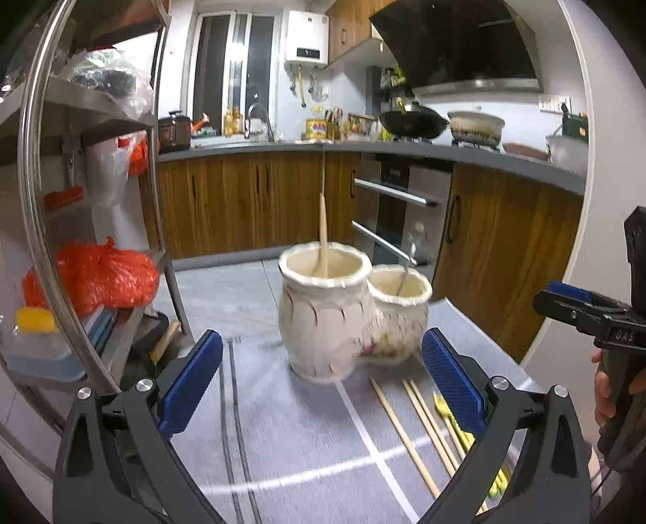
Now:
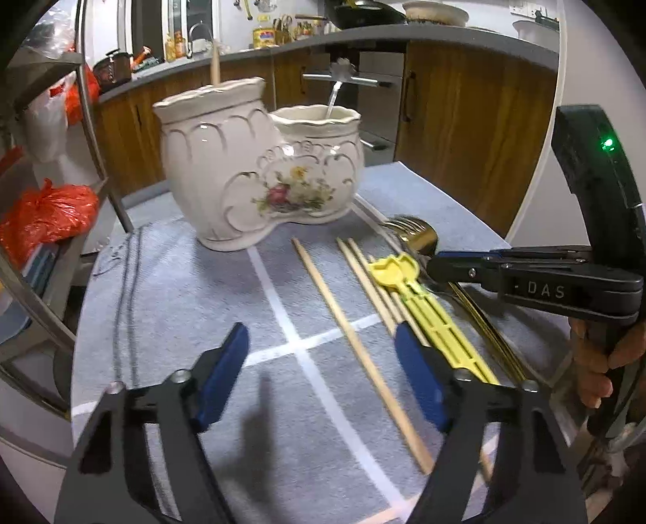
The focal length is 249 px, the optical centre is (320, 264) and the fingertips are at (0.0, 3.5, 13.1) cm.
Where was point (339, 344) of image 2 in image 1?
[404, 455]
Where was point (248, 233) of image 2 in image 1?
[340, 373]
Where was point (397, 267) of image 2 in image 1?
[446, 405]
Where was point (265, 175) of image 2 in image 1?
[363, 339]
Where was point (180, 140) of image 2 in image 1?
[309, 309]
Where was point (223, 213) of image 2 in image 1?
[328, 362]
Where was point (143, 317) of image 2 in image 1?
[249, 428]
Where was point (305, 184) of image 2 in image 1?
[388, 344]
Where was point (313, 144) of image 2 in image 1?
[399, 316]
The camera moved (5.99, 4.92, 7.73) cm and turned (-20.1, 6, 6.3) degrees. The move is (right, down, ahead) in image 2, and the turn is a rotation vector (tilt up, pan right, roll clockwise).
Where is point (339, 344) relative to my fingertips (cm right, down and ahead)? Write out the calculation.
Same point in image 1: (404, 455)
Lens distortion: too large to triangulate
Estimated depth ~ 14.6 cm
Right of the camera ~ 1.2 cm
Down from the camera ~ 4.9 cm
Offset = (right, down, depth) - fingertips = (1.2, 4.9, 14.6) - (0.0, 3.5, 13.1) = (1.2, 1.4, 1.5) cm
Would the fingertips close on that exact spot? maybe
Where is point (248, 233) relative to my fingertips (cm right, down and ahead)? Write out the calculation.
Same point in image 1: (340, 373)
Lens distortion: too large to triangulate
Estimated depth ~ 19.9 cm
Right of the camera ~ -5.9 cm
Down from the camera ~ -2.6 cm
Offset = (right, down, depth) - fingertips = (-5.9, -2.6, 19.9) - (0.0, 3.5, 13.1) = (-5.9, -6.1, 6.8) cm
Would the fingertips close on that exact spot? no
